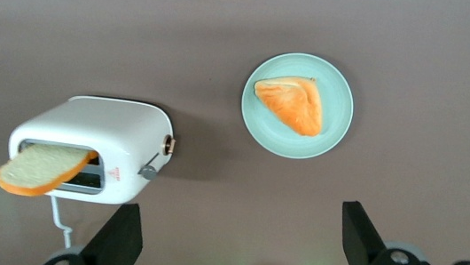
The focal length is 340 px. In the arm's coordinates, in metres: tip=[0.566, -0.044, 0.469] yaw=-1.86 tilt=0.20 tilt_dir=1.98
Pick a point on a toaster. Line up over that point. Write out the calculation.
Toaster: at (103, 140)
Where the gripper would land: (302, 44)
Offset right in the image ≈ -0.300 m
Offset up in the image ≈ -0.126 m
Image right, in the arm's axes = (cos(yaw), sin(yaw)) = (cos(-1.86), sin(-1.86)) = (-0.285, -0.958)
Image up, in the arm's axes = (-sin(yaw), cos(yaw)) = (0.958, -0.285)
Move = offset right × image right + offset up × image up = -0.300 × (-0.285, -0.958) + (-0.126) × (0.958, -0.285) = (-0.035, 0.323) m
Goal = tip + move = (0.566, -0.044) + (-0.035, 0.323) = (0.531, 0.279) m
Length of the move = √((-0.035)² + 0.323²) = 0.325 m
Already lined up (within 0.02 m)? 0.325 ≥ 0.02, so no
